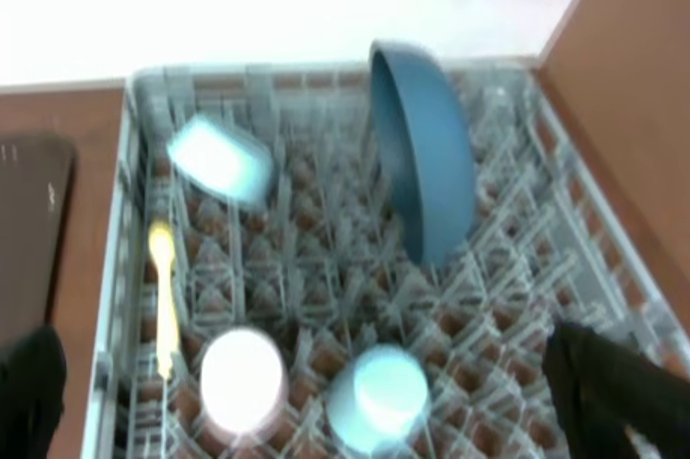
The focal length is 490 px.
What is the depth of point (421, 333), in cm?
48.5
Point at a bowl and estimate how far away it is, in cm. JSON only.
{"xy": [418, 118], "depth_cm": 33.7}
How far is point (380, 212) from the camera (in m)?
0.57
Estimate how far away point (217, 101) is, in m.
0.60
